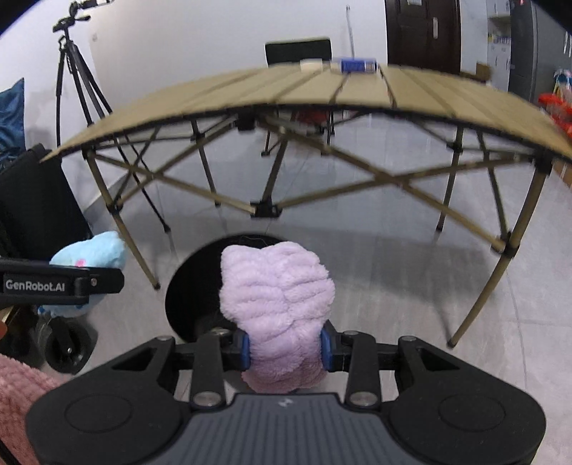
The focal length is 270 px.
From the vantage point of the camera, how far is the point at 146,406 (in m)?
0.049

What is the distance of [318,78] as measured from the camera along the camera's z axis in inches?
13.66

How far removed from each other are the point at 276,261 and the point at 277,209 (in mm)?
288

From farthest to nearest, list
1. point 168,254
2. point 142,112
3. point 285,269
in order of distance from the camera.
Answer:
point 168,254 → point 142,112 → point 285,269

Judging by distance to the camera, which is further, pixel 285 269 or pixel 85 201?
pixel 85 201

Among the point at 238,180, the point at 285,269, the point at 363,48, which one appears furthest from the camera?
the point at 363,48

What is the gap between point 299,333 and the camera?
0.383ft

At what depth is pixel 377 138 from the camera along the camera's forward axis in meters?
1.365

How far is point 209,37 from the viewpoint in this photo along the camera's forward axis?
1464 mm

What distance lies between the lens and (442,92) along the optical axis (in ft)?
0.901

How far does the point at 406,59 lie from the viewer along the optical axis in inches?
107.86

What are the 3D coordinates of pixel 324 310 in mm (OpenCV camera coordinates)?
(18, 25, 125)

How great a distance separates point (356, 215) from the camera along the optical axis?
0.877 meters

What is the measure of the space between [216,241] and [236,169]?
91.0 cm

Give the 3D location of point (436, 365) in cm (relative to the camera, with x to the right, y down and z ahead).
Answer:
(4.9, 3.5, 7.2)

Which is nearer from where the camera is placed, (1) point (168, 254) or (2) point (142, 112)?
(2) point (142, 112)

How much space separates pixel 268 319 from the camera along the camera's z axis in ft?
0.372

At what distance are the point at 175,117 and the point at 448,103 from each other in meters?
0.317

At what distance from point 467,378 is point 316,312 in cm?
7.6

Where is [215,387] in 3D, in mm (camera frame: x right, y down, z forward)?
(-19, 34, 62)

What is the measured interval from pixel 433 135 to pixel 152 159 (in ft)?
5.521

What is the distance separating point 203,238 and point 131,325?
15.15 inches

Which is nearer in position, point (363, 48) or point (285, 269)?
point (285, 269)
